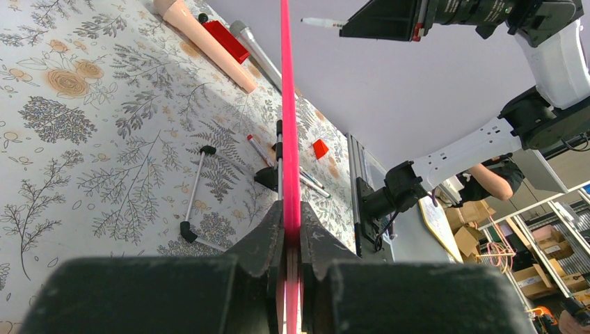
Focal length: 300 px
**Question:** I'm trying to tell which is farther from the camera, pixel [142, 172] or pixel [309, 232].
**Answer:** Pixel [142, 172]

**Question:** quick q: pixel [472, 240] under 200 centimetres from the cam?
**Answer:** Nope

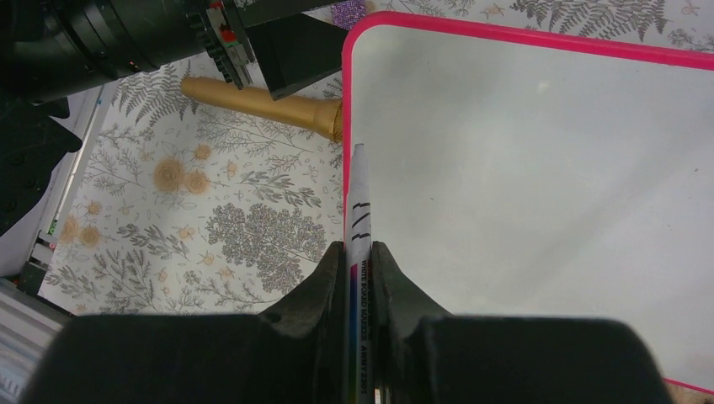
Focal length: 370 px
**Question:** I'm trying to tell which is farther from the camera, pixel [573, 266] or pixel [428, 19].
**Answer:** Pixel [573, 266]

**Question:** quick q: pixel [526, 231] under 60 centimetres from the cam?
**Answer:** Yep

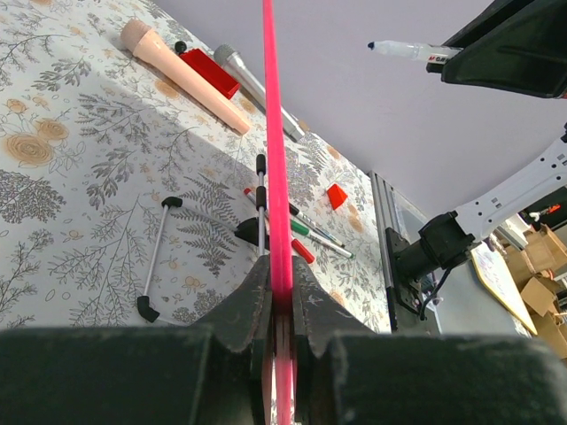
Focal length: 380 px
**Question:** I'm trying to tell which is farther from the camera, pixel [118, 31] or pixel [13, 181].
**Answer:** Pixel [118, 31]

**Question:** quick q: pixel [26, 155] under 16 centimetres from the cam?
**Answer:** Nope

